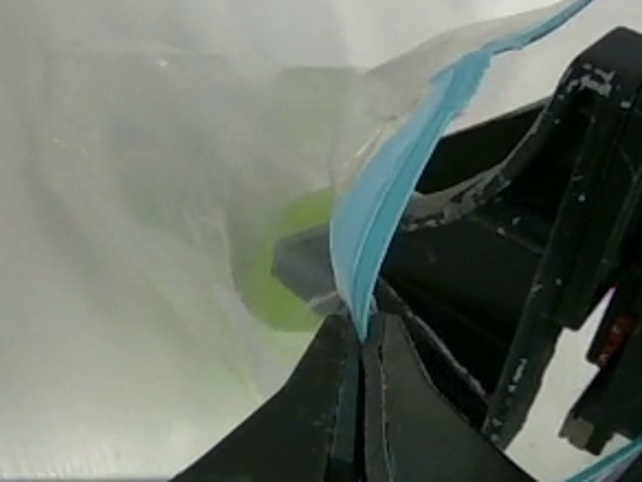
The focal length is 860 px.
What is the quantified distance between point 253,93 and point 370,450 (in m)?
0.243

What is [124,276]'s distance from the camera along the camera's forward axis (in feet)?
0.905

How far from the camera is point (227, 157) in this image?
308mm

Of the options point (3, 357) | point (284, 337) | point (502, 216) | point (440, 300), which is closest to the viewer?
point (502, 216)

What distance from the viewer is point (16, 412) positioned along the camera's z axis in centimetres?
24.9

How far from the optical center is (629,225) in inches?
5.80

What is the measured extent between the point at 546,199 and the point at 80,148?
16.1 centimetres

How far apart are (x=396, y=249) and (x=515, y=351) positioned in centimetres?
4.4

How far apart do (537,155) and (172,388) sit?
16.9 cm

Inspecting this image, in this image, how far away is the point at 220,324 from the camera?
300mm

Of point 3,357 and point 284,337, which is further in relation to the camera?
point 284,337

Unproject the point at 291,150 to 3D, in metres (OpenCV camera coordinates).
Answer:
(-0.011, -0.034, 0.327)

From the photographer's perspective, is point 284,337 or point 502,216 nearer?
point 502,216

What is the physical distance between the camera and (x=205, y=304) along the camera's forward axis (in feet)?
0.972

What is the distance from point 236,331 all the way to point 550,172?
17.0 cm

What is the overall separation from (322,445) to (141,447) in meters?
0.199

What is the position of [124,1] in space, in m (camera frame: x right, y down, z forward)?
(-0.065, -0.079, 0.284)

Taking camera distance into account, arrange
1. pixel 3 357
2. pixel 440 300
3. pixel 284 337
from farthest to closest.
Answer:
pixel 284 337 > pixel 3 357 > pixel 440 300

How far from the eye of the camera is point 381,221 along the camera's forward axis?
0.147 m

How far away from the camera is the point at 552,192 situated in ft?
0.519

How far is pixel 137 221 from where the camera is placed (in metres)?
0.281

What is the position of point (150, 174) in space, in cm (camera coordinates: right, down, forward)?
(-5.6, -2.2, 28.6)

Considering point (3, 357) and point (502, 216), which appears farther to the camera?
point (3, 357)
